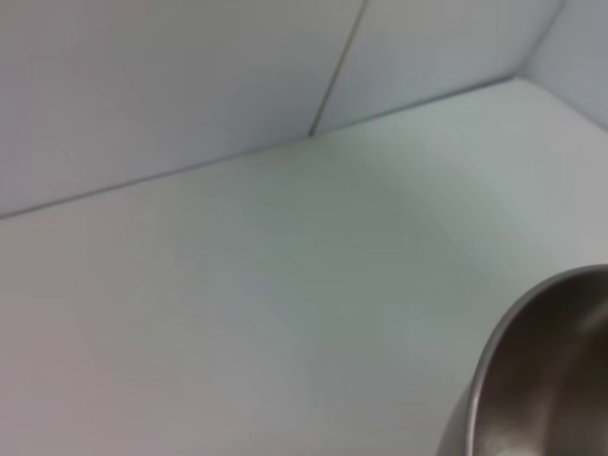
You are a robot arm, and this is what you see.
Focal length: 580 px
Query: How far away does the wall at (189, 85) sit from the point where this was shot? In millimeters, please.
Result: 364 millimeters
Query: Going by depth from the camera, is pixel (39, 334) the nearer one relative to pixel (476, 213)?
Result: yes
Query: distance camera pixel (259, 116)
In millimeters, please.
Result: 434 millimeters
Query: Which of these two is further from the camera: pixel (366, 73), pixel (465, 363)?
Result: pixel (366, 73)
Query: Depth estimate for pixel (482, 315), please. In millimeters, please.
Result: 408 millimeters
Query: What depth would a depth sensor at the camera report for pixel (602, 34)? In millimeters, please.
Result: 685 millimeters
